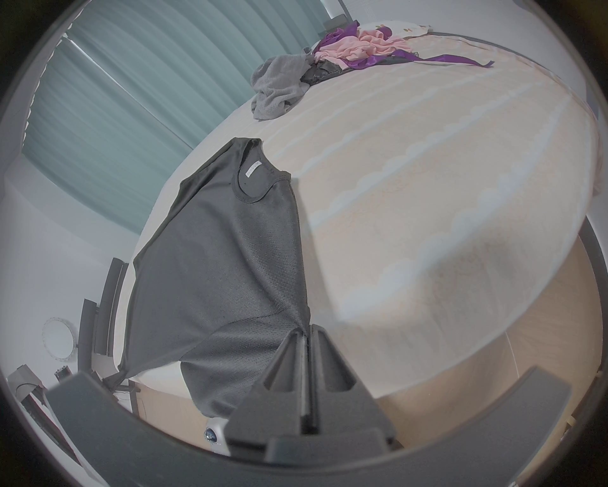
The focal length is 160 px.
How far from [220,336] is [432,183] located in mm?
215

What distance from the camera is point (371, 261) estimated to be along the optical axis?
0.10 metres

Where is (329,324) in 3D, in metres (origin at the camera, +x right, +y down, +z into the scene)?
(0.017, 0.053, 0.101)

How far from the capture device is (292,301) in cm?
10.7

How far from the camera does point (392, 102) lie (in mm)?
160

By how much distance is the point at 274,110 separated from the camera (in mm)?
297

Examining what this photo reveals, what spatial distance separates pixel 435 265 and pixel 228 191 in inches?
10.16

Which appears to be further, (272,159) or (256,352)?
(272,159)

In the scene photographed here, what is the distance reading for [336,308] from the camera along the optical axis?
10.3cm

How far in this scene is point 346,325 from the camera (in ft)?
0.31

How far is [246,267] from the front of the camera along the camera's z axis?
144 millimetres

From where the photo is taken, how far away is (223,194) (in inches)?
9.18

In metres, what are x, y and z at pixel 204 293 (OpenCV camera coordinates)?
(-0.111, 0.056, 0.162)

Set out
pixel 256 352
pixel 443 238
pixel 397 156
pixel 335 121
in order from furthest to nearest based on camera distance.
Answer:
1. pixel 335 121
2. pixel 397 156
3. pixel 256 352
4. pixel 443 238

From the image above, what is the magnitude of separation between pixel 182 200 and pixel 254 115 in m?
0.29

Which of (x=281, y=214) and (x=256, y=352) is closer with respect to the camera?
(x=256, y=352)

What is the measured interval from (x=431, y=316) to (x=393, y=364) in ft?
0.12

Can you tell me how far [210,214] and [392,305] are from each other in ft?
0.84

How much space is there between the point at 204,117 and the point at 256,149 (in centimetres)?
147.5

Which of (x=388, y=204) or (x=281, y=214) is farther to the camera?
(x=281, y=214)

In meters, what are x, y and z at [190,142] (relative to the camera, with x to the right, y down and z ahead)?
(-1.078, -0.957, 1.204)

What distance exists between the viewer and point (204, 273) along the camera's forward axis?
0.571ft

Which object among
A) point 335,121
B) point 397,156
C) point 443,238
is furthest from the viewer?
point 335,121
